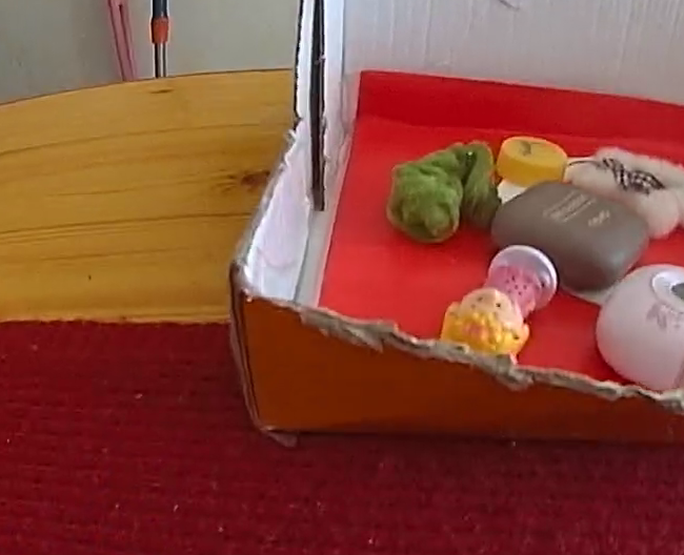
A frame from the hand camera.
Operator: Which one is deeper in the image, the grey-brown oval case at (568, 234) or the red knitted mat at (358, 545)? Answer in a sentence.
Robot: That would be the grey-brown oval case.
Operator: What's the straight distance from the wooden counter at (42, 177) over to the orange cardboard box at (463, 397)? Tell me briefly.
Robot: Just about 27.7 centimeters.
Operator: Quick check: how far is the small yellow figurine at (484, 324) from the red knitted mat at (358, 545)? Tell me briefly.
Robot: Approximately 6.1 centimeters.
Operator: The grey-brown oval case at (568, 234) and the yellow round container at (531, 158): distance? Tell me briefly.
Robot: About 7.4 centimeters.
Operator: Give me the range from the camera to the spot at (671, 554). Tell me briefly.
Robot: Roughly 12.8 centimeters from the viewpoint.
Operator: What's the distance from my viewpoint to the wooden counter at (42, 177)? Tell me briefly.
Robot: Estimated at 32.0 centimeters.
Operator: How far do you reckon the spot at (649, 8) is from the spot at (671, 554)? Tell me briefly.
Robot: About 26.1 centimeters, straight-line.
